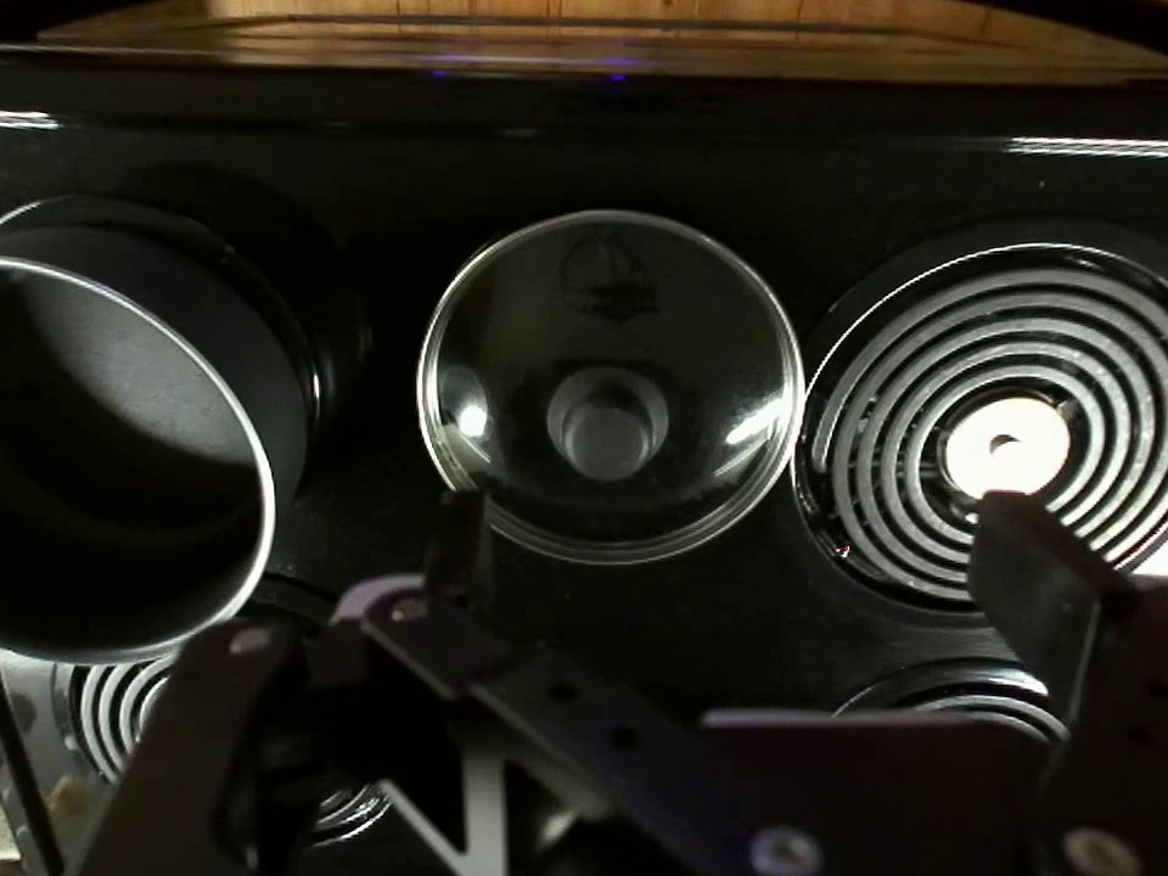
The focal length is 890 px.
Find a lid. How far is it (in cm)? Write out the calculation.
Position in the image: (613, 330)
Endpoints: (417, 388), (804, 388)
Span in the image = 804 - 417 = 387 px
Real span ≈ 19.5 cm
Depth = focal length * real span / span in the image = 890 * 19.5 / 387 = 44.8 cm
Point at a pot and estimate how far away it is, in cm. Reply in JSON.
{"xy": [40, 475], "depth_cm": 46.1}
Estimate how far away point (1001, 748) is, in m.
0.095
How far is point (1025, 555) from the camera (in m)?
0.144
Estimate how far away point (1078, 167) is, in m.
0.401
